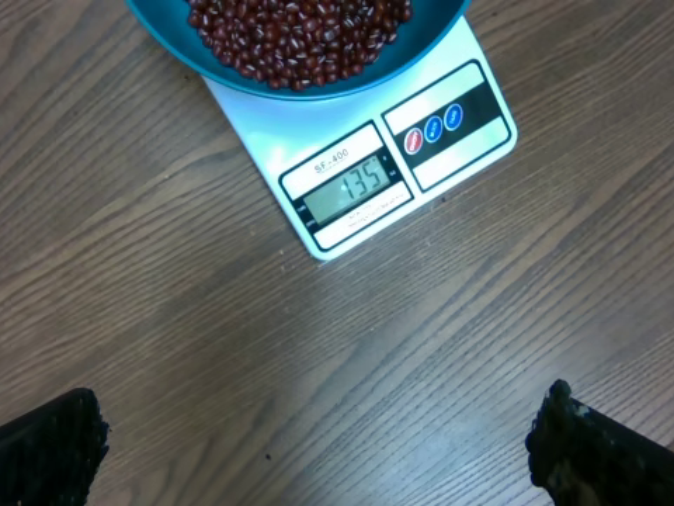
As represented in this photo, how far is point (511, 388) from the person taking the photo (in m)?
0.327

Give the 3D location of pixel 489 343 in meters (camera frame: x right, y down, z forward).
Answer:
(0.107, 0.064, 0.322)

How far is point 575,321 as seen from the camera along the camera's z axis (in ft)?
1.068

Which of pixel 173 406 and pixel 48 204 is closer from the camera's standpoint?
pixel 48 204

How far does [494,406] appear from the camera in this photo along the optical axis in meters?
0.327

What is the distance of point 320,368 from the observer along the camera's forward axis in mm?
313

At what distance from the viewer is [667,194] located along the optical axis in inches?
12.66

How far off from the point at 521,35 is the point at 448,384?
0.788 ft

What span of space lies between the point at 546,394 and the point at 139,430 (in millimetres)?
287

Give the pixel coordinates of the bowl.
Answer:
(228, 70)

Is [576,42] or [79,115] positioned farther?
[576,42]

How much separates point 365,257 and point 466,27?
15.5cm

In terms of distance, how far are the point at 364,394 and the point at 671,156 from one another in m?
0.270

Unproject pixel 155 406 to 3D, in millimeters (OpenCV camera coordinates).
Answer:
(-124, 105, 306)

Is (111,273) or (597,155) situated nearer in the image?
(111,273)

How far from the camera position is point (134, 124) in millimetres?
286

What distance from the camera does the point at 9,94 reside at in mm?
277

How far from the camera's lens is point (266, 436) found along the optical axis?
0.315 m
